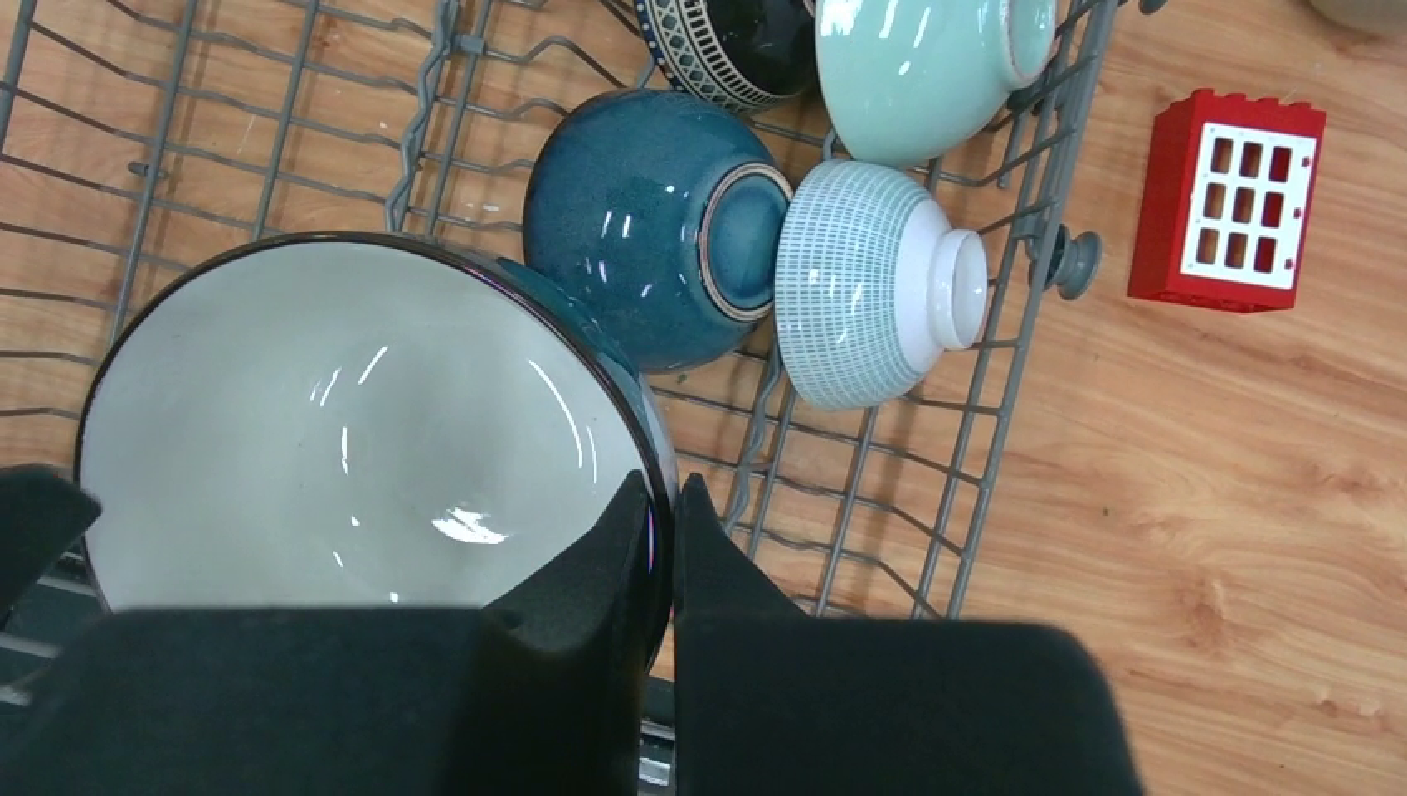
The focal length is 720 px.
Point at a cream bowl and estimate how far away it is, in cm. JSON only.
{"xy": [357, 431], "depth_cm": 16.4}
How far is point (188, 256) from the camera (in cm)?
36.5
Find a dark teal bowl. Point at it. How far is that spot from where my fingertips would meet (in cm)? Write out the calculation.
Where the fingertips would meet: pixel (668, 487), depth ≈ 14.9 cm
Dark teal bowl: pixel (657, 224), depth ≈ 25.6 cm
Ahead = object depth − fingertip depth = 25.6 − 14.9 = 10.7 cm
Right of the fingertips ≈ -0.8 cm
Down from the fingertips ≈ -8.0 cm
Distance = √(ahead² + right² + down²) = √(10.7² + (-0.8)² + (-8.0)²) = 13.4 cm
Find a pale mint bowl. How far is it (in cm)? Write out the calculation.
Location: (915, 67)
Edges: (820, 84), (1031, 84)
Size in the image = 1031 − 820 = 211 px
True size ≈ 8.4 cm
Depth = focal length × true size ÷ size in the image = 720 × 8.4 ÷ 211 = 28.7 cm
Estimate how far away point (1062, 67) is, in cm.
30.5
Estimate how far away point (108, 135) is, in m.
0.36
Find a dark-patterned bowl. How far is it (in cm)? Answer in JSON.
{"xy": [730, 42], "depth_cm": 28.6}
